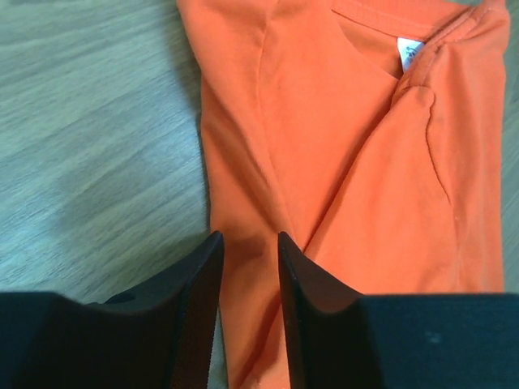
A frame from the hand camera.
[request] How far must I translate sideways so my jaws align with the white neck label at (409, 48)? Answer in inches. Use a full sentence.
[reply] The TCP must translate sideways to align with the white neck label at (409, 48), by 4.0 inches right.
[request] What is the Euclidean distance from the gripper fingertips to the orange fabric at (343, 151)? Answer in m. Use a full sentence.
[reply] The orange fabric at (343, 151) sits 0.072 meters from the gripper's fingertips.
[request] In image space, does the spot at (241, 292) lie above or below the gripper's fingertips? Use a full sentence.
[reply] The spot at (241, 292) appears below the gripper's fingertips in the picture.
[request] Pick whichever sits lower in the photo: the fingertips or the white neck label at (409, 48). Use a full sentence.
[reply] The fingertips are lower in the photo.
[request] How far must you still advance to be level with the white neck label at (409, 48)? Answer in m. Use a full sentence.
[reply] Along where the gripper points, the separation between its tips and the white neck label at (409, 48) is 0.122 meters.
